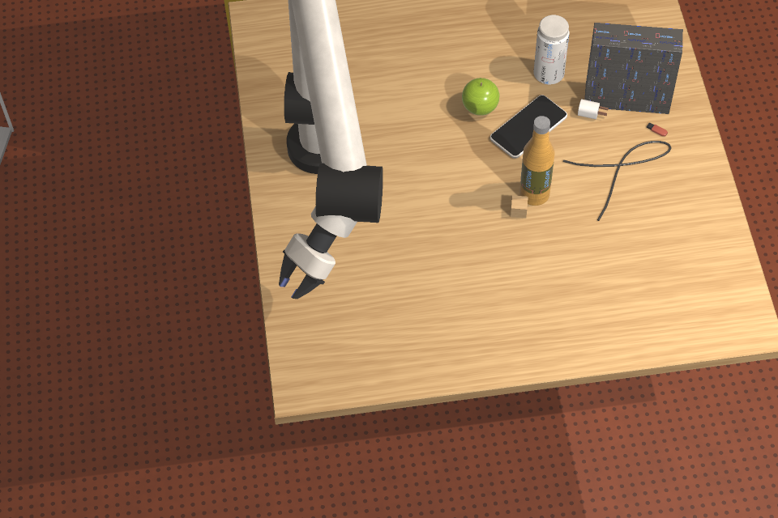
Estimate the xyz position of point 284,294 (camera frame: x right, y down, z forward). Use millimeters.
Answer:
(-200, 67, 3008)

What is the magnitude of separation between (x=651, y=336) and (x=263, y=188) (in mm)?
814

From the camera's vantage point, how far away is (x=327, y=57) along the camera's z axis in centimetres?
275.2

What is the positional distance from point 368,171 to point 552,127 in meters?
0.601

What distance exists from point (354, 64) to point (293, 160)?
285 mm

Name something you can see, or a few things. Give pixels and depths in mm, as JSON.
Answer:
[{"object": "cube", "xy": [519, 206], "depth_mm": 3068}, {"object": "phone", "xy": [523, 124], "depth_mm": 3203}]

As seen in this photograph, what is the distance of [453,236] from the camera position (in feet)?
10.075

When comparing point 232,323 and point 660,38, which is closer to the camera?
point 660,38

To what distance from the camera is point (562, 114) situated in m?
3.214

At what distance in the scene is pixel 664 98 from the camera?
10.426 ft

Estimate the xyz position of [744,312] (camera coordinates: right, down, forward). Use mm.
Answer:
(668, 101, 2968)

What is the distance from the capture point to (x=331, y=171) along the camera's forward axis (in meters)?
2.737

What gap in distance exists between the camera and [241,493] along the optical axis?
146.02 inches

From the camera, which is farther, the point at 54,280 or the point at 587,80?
the point at 54,280

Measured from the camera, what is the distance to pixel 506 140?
3.182 metres

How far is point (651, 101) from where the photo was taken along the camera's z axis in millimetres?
3191

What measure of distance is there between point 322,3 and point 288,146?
0.458m
